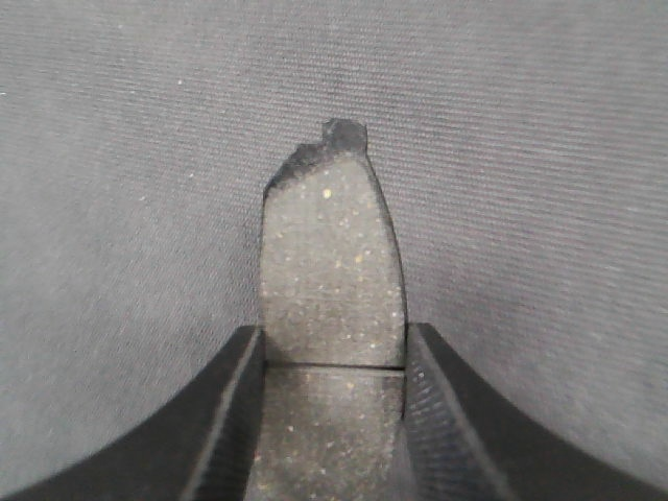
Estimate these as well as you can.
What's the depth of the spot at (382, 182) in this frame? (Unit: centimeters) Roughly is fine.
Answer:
About 19 centimeters.
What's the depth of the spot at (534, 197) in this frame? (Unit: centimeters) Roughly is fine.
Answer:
About 17 centimeters.
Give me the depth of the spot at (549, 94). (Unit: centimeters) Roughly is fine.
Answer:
About 18 centimeters.
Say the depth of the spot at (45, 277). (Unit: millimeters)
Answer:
About 241 millimeters.
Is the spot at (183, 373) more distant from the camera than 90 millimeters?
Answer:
Yes.
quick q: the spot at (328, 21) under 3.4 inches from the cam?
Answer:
No.
